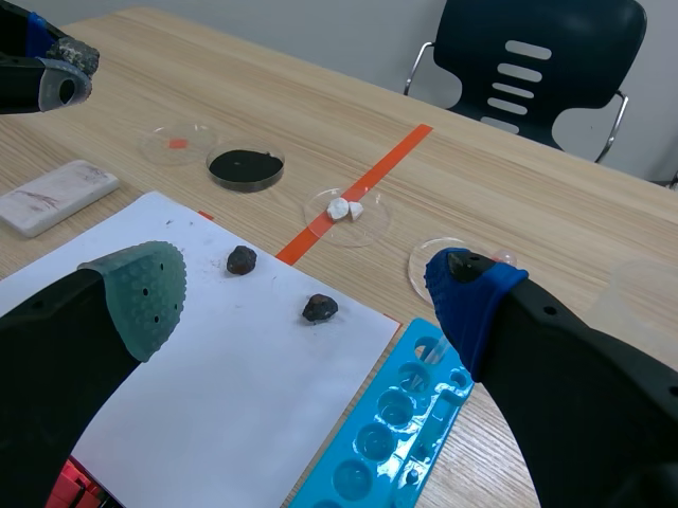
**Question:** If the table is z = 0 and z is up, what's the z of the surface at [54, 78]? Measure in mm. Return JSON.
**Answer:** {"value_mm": 186}

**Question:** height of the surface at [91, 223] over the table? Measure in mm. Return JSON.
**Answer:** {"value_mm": 0}

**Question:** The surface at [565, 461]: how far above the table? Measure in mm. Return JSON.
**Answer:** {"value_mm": 211}

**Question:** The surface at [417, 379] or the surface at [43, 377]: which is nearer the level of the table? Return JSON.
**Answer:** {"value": "surface at [417, 379]"}

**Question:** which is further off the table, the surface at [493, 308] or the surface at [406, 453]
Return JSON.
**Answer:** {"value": "surface at [493, 308]"}

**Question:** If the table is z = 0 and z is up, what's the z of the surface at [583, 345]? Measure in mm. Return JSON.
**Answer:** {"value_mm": 232}

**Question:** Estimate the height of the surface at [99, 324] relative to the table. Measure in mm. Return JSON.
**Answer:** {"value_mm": 212}

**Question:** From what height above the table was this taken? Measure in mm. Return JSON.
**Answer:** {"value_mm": 294}

